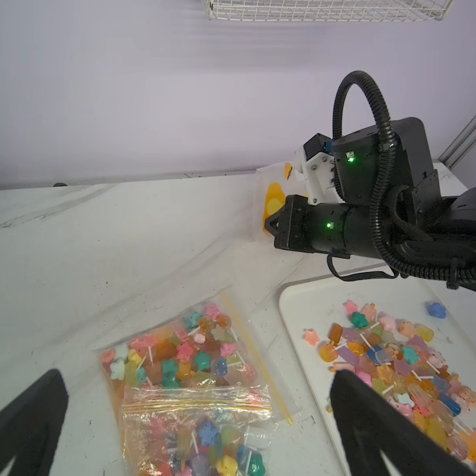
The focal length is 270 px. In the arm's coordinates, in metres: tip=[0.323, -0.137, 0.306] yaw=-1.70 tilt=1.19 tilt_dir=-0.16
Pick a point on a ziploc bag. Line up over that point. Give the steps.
Ziploc bag: pixel (198, 432)
Going straight down, the gripper lands at: (183, 451)
Offset right in the image ≈ 0.016 m
Offset up in the image ≈ 0.016 m
Image right, in the arm's axes = (cos(yaw), sin(yaw)) = (cos(-1.70), sin(-1.70)) = (-0.129, -0.992)
Image up, in the arm's axes = (-sin(yaw), cos(yaw)) = (0.992, -0.129)
Move = offset right · image right + offset up · image up = 0.016 · (-0.129, -0.992) + 0.016 · (0.992, -0.129) = (0.014, -0.018) m
Target = tip + move = (0.323, -0.137) + (0.014, -0.018) = (0.337, -0.155) m
Distance to move = √(0.014² + (-0.018)²) = 0.023 m
Lined up before moving (within 0.02 m)? 0.023 ≥ 0.02, so no
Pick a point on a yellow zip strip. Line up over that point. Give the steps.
Yellow zip strip: pixel (227, 301)
Going straight down, the gripper lands at: (183, 451)
Offset right in the image ≈ 0.061 m
Offset up in the image ≈ 0.176 m
Image right, in the arm's axes = (cos(yaw), sin(yaw)) = (cos(-1.70), sin(-1.70)) = (-0.129, -0.992)
Image up, in the arm's axes = (-sin(yaw), cos(yaw)) = (0.992, -0.129)
Move = offset right · image right + offset up · image up = 0.061 · (-0.129, -0.992) + 0.176 · (0.992, -0.129) = (0.167, -0.083) m
Target = tip + move = (0.323, -0.137) + (0.167, -0.083) = (0.490, -0.220) m
Distance to move = √(0.167² + (-0.083)²) = 0.186 m
Lined up before moving (within 0.02 m)? 0.186 ≥ 0.02, so no
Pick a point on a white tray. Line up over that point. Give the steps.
White tray: pixel (312, 301)
Going straight down, the gripper lands at: (183, 451)
Offset right in the image ≈ 0.198 m
Offset up in the image ≈ 0.180 m
Image right, in the arm's axes = (cos(yaw), sin(yaw)) = (cos(-1.70), sin(-1.70)) = (-0.129, -0.992)
Image up, in the arm's axes = (-sin(yaw), cos(yaw)) = (0.992, -0.129)
Move = offset right · image right + offset up · image up = 0.198 · (-0.129, -0.992) + 0.180 · (0.992, -0.129) = (0.153, -0.220) m
Target = tip + move = (0.323, -0.137) + (0.153, -0.220) = (0.476, -0.357) m
Distance to move = √(0.153² + (-0.220)²) = 0.268 m
Lined up before moving (within 0.02 m)? 0.268 ≥ 0.02, so no
